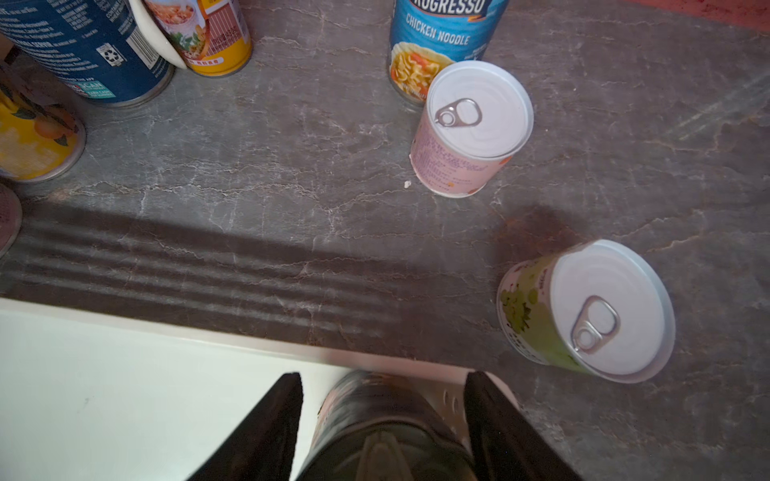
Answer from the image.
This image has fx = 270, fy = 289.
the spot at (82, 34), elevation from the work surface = 0.059 meters.
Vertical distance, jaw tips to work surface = 0.105 meters.
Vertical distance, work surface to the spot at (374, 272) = 0.000 meters.
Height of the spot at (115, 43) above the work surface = 0.046 meters.
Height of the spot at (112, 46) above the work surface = 0.045 meters.
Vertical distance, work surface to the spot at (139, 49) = 0.033 meters.
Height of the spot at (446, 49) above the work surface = 0.059 meters.
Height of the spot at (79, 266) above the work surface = 0.000 meters.
